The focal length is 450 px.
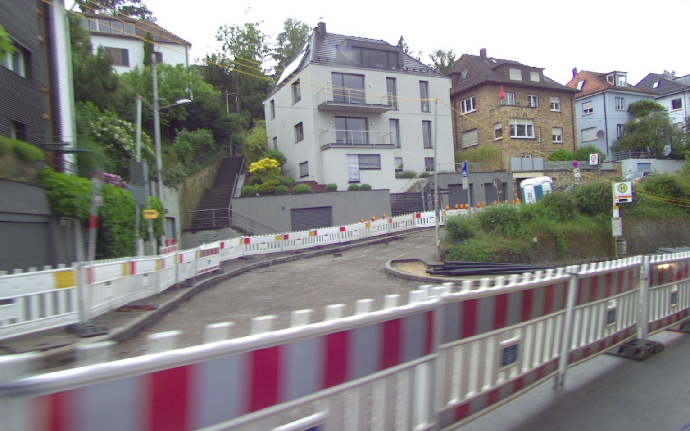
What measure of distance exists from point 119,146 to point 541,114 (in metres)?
37.8

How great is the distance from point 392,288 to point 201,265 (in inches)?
276

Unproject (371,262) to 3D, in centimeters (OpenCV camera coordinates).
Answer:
(114, 198, 1972)

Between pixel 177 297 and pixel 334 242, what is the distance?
16.1 meters

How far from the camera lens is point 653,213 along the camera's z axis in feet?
80.6

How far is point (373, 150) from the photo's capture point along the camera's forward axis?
107 ft

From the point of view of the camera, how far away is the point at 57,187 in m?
10.0

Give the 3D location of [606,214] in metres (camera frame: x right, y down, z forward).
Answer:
(12.84, -0.06, 22.76)

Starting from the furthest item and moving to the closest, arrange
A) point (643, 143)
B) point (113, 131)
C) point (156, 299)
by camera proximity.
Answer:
point (643, 143)
point (113, 131)
point (156, 299)

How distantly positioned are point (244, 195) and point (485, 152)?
2035cm

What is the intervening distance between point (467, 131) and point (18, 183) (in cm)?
3981

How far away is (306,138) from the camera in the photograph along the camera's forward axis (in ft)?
108

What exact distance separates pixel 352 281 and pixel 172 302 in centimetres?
628

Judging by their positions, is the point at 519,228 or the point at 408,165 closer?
the point at 519,228

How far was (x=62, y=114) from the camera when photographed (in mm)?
16805

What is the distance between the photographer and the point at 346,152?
31.4 meters

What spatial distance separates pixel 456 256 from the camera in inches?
675

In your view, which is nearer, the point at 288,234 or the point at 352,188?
the point at 288,234

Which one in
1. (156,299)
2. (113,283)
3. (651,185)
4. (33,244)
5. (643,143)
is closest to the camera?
(113,283)

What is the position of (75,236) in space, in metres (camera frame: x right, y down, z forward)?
(-7.25, 0.54, 11.67)

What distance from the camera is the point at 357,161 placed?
31.9m

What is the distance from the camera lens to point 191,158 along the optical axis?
32.0 m

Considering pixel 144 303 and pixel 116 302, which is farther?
pixel 144 303
